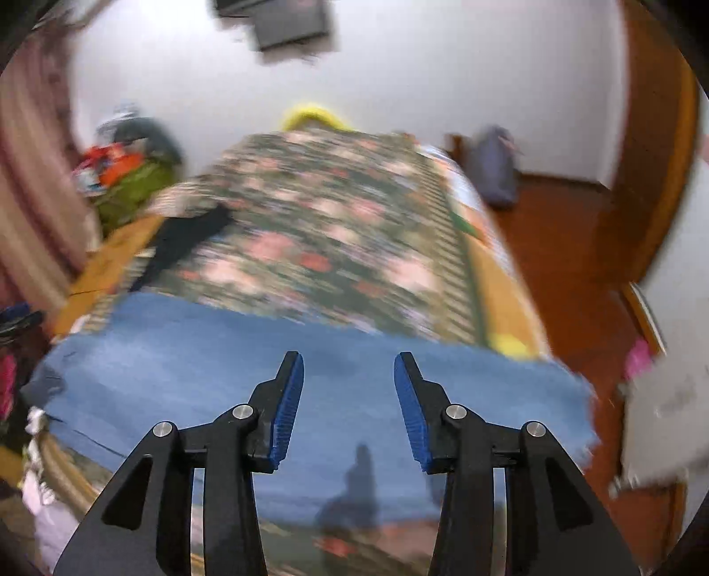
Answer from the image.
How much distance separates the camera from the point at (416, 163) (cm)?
~54.7 centimetres.
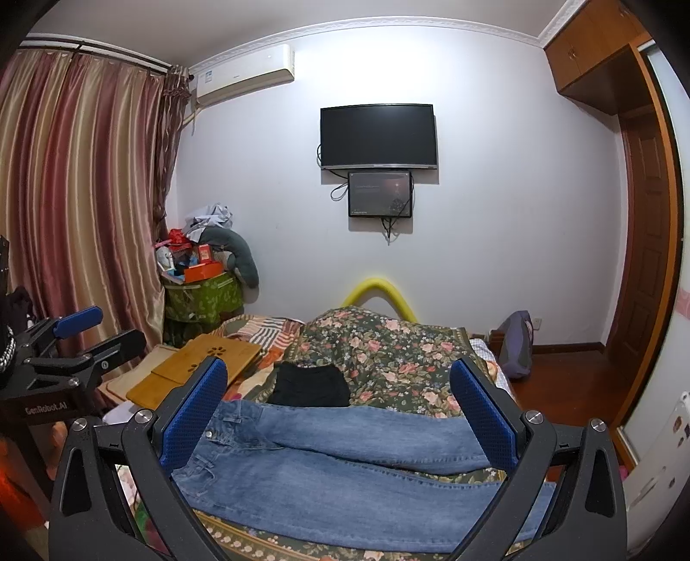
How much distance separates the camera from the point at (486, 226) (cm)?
~151.4 centimetres.
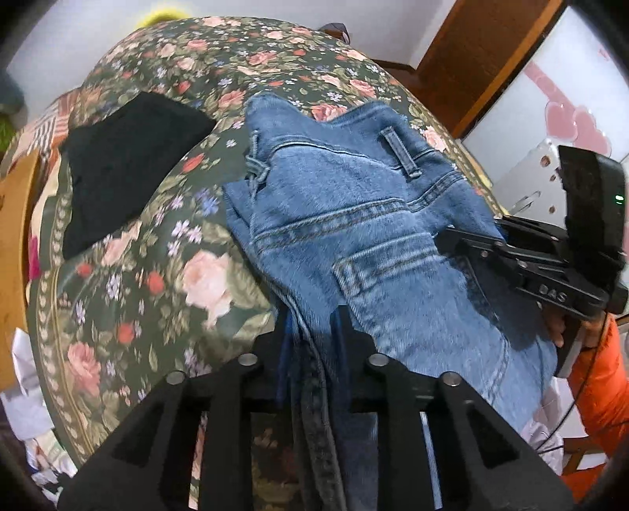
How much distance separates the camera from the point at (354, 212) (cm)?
~13.8 centimetres.
